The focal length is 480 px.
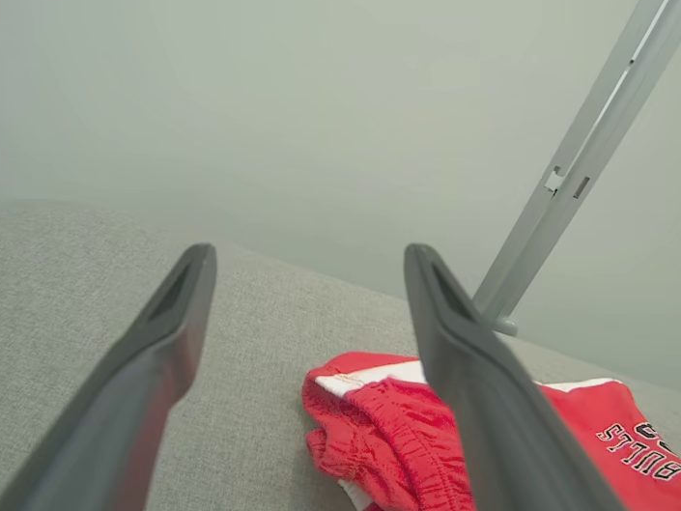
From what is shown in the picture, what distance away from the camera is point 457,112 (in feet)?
2.180

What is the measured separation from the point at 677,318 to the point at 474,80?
0.529m

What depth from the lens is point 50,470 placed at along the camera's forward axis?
5.5 centimetres

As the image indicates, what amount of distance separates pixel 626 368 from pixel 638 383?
1.369 feet

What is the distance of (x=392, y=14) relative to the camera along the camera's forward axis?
1.981ft

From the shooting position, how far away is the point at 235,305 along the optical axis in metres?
0.367

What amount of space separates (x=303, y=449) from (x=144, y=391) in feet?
0.740

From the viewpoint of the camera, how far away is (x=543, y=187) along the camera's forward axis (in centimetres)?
71.5

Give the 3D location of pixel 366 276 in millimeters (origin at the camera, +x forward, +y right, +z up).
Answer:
(792, 43, -34)

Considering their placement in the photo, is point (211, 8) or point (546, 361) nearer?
point (546, 361)

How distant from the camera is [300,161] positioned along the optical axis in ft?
2.307

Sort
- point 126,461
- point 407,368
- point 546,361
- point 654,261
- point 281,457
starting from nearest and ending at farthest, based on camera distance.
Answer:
point 126,461
point 281,457
point 407,368
point 546,361
point 654,261

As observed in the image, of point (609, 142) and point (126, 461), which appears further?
point (609, 142)

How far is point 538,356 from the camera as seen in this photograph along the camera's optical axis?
0.483 meters

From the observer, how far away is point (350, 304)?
0.430m

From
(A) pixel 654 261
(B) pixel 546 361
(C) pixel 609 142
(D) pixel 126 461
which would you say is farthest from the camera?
(A) pixel 654 261

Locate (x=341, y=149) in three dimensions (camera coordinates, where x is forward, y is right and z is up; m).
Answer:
(0.692, 0.002, 0.157)

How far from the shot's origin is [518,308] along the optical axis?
821mm

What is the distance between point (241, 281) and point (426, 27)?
429 mm

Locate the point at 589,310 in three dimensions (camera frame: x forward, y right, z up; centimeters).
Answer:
(81.5, 40.7, -8.9)

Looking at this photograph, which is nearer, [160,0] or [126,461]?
[126,461]

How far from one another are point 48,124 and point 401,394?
2.265 ft

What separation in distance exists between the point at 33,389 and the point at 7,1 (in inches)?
24.93
